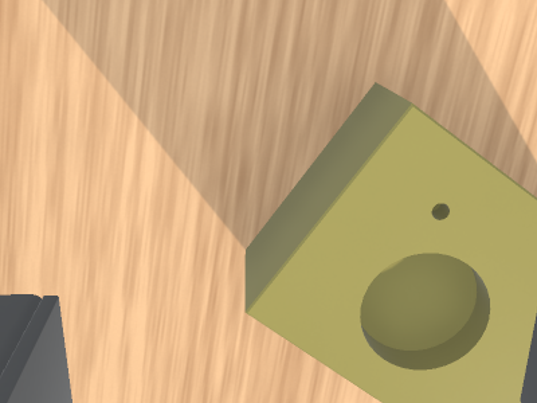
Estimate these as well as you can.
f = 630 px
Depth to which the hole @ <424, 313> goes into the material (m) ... 0.009m
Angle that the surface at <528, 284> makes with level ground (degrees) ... 0 deg
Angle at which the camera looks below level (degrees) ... 73 deg
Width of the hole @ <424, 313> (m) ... 0.031m
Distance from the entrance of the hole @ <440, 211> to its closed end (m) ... 0.007m
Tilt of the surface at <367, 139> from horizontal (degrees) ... 90 deg
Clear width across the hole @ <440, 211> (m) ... 0.004m
